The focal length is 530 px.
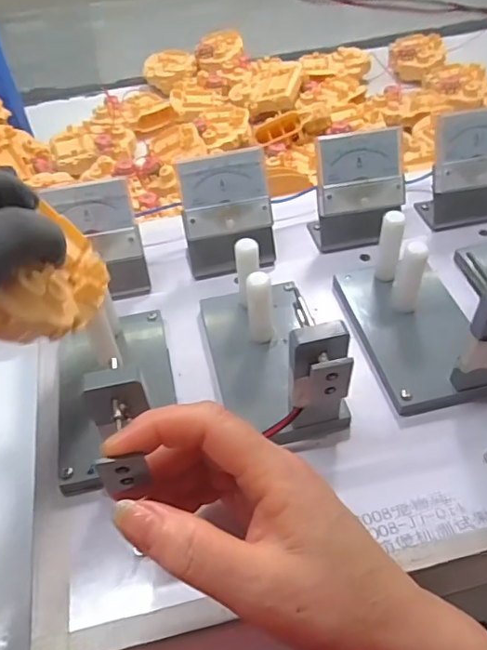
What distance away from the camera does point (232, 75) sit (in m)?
0.733

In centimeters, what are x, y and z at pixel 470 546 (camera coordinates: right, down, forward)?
(11.3, 11.0, 25.7)

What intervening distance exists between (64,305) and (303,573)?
0.561 feet

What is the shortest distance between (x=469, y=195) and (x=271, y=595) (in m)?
0.341

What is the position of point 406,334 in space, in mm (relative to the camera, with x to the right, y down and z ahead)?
(106, 6, 341)

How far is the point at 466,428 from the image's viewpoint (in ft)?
0.981

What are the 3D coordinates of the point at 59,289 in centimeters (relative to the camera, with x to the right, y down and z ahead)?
(-9.2, -1.8, 26.4)

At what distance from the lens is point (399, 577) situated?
0.211m

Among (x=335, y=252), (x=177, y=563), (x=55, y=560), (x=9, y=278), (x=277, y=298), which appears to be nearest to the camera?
(x=177, y=563)

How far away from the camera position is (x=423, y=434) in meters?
0.297

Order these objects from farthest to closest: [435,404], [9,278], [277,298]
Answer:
[277,298] → [435,404] → [9,278]

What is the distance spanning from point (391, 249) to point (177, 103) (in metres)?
0.453

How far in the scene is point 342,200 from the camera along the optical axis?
0.390m

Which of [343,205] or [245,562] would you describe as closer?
[245,562]

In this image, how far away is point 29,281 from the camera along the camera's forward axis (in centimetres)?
24.0

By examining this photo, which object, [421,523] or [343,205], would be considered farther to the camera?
[343,205]

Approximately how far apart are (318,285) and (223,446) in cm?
20.5

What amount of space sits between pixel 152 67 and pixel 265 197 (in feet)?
1.600

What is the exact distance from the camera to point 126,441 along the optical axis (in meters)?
0.208

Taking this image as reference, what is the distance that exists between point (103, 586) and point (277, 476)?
11.6cm

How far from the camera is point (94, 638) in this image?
9.36 inches

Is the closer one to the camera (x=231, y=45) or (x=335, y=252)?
(x=335, y=252)

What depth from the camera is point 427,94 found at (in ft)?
2.179
